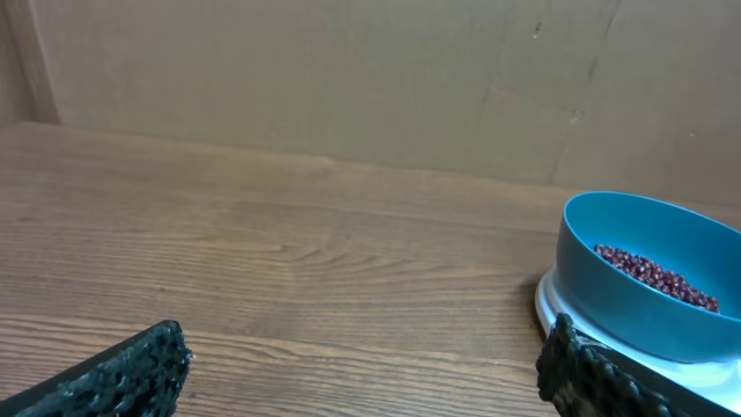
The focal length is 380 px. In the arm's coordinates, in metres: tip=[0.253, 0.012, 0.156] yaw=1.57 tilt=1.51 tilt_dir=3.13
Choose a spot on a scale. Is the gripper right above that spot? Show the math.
Scale: at (711, 380)
Where the gripper would land: below the image
Gap right in the image: about 0.272 m
Gap up in the image: about 0.109 m
Image right, in the arm's axes = (cos(yaw), sin(yaw)) = (cos(1.57), sin(1.57)) = (0.001, 1.000)
Image up, in the arm's axes = (-sin(yaw), cos(yaw)) = (-1.000, 0.001)
Move = gap right * image right + gap up * image up = 0.272 * (0.001, 1.000) + 0.109 * (-1.000, 0.001) = (-0.109, 0.272) m
New position = tip + move = (0.253, 0.012) + (-0.109, 0.272) = (0.144, 0.284) m
Distance to move = sqrt((-0.109)^2 + 0.272^2) = 0.293 m
Lined up (within 0.02 m)? 0.293 >= 0.02, so no
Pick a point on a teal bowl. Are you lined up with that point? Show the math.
Teal bowl: at (637, 224)
Where the gripper would land: below the image
Gap right in the image: about 0.278 m
Gap up in the image: about 0.246 m
Image right, in the arm's axes = (cos(yaw), sin(yaw)) = (cos(1.57), sin(1.57)) = (0.001, 1.000)
Image up, in the arm's axes = (-sin(yaw), cos(yaw)) = (-1.000, 0.001)
Move = gap right * image right + gap up * image up = 0.278 * (0.001, 1.000) + 0.246 * (-1.000, 0.001) = (-0.246, 0.278) m
New position = tip + move = (0.253, 0.012) + (-0.246, 0.278) = (0.007, 0.290) m
Distance to move = sqrt((-0.246)^2 + 0.278^2) = 0.371 m
Lined up (within 0.02 m)? 0.371 >= 0.02, so no
